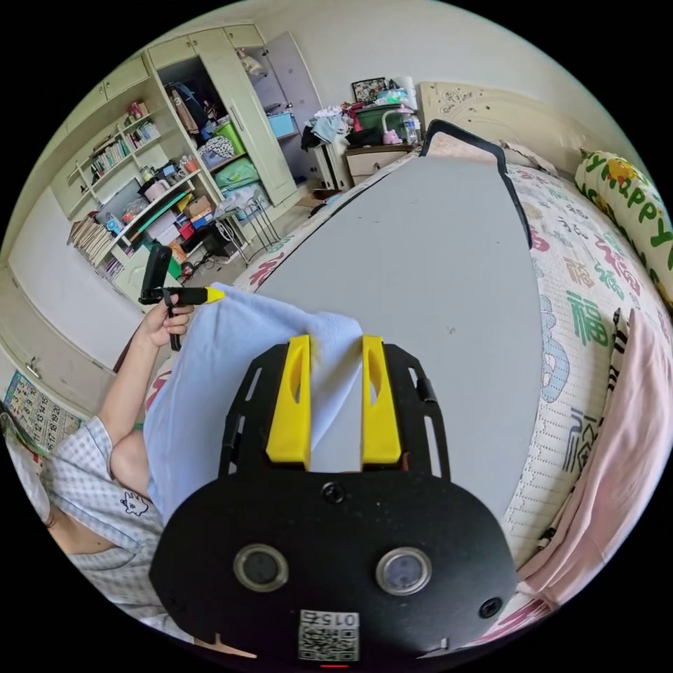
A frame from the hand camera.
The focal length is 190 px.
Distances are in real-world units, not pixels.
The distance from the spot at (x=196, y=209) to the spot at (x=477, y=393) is 209.4 centimeters.
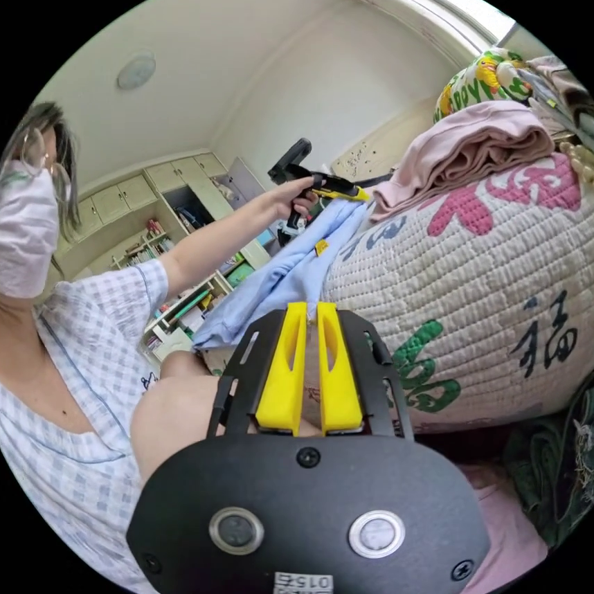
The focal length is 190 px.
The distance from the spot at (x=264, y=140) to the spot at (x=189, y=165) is 119.9 centimeters.
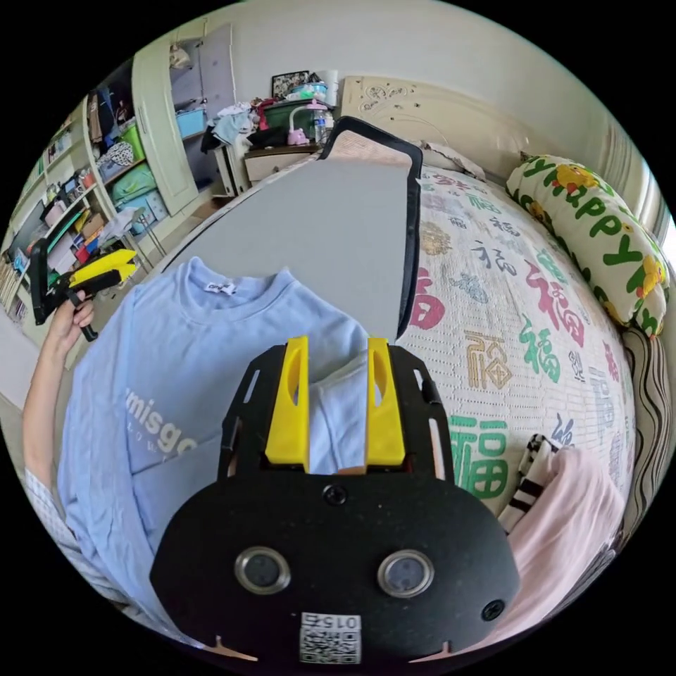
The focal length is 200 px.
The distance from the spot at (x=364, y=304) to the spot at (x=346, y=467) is 17.5 centimeters.
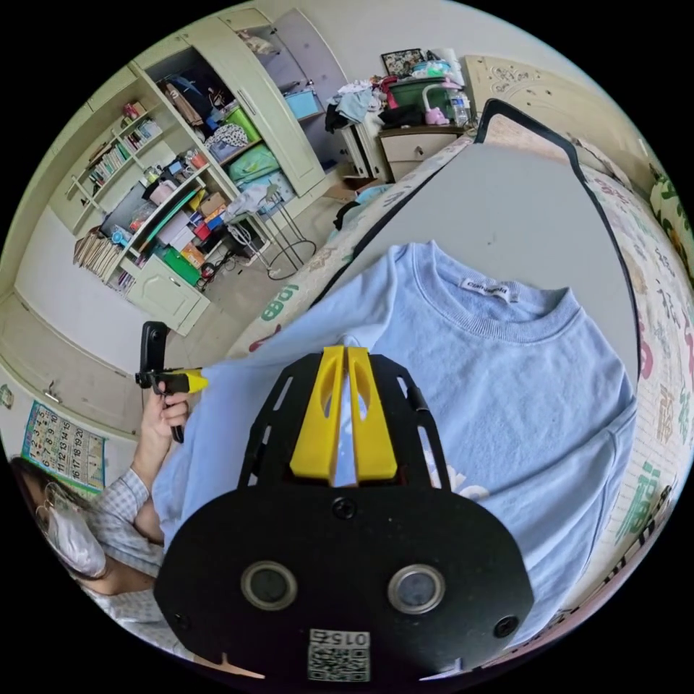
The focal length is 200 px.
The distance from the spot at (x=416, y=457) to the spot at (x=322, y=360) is 6.6 centimeters.
